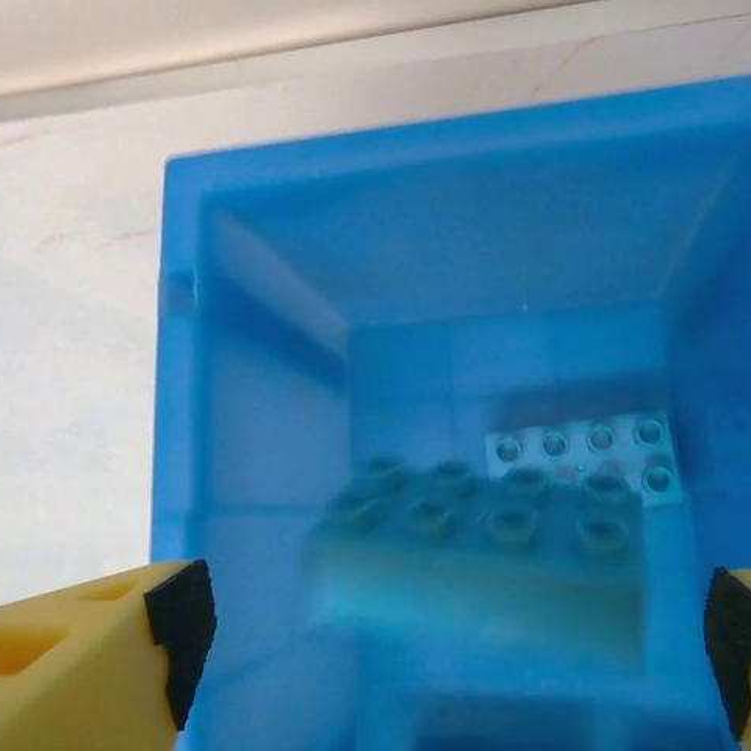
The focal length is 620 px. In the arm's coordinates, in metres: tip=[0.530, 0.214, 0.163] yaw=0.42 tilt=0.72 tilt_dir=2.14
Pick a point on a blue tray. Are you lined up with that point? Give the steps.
Blue tray: at (416, 290)
Where the gripper would land if it went straight down: (505, 555)
Error right in the picture ≈ -0.027 m
Error up in the picture ≈ 0.091 m
Picture right, in the arm's axes = (cos(yaw), sin(yaw)) = (cos(0.42), sin(0.42)) = (0.913, 0.408)
Picture up, in the arm's axes = (-sin(yaw), cos(yaw)) = (-0.408, 0.913)
Move = error right × picture right + error up × picture up = -0.027 × (0.913, 0.408) + 0.091 × (-0.408, 0.913) = (-0.062, 0.072) m
Target = tip + move = (0.530, 0.214) + (-0.062, 0.072) = (0.468, 0.286) m
Length of the move = √((-0.062)² + 0.072²) = 0.095 m
Lined up (within 0.02 m)? 0.095 ≥ 0.02, so no
